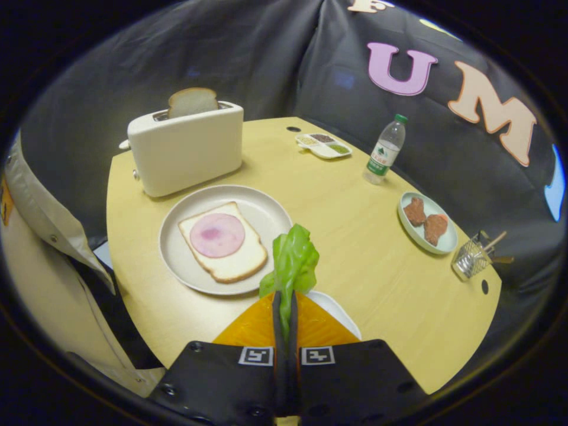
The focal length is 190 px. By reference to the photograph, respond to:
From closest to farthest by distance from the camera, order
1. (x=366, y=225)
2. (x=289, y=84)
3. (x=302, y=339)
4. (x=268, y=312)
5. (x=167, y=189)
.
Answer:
(x=302, y=339) → (x=268, y=312) → (x=167, y=189) → (x=366, y=225) → (x=289, y=84)

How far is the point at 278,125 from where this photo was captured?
0.693m

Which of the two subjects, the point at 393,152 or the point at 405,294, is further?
the point at 393,152

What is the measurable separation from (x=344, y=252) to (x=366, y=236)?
0.225ft

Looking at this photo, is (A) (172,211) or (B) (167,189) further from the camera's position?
(B) (167,189)

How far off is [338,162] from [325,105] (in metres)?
0.439

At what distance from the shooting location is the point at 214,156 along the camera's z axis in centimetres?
34.9

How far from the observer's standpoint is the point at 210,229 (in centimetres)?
27.5

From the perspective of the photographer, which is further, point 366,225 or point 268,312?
point 366,225

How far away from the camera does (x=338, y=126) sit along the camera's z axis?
0.766 meters

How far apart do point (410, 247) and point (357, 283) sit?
0.177m

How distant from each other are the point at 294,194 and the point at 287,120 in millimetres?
545

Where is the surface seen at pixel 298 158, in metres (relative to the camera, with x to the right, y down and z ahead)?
(0.040, -0.178, 0.528)

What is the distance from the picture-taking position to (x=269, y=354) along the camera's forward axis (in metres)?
0.060

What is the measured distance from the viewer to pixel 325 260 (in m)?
0.312

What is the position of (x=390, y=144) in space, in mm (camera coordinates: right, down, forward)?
(257, -195, 397)

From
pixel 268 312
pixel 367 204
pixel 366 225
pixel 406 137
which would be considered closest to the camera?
pixel 268 312

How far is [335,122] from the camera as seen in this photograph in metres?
0.765

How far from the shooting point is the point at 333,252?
0.326 metres

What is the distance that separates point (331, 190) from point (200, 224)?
30.4cm

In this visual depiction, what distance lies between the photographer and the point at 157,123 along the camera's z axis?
0.230m

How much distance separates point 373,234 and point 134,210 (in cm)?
49.2

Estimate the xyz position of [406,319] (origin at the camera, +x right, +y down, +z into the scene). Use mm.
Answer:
(211, 209, 235)
